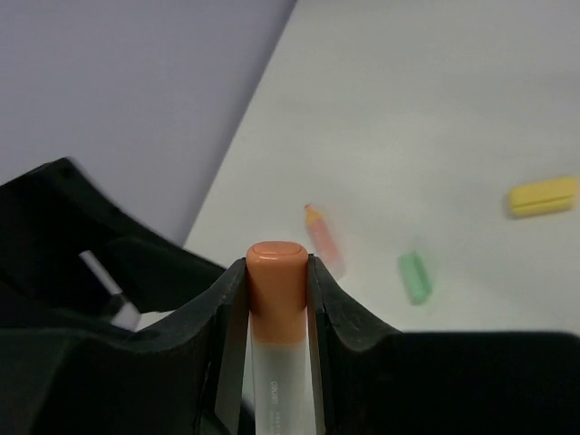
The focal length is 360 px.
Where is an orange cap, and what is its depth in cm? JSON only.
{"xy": [276, 265], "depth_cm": 13.3}
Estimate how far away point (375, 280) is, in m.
0.345
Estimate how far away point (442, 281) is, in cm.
30.1
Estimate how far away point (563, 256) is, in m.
0.249
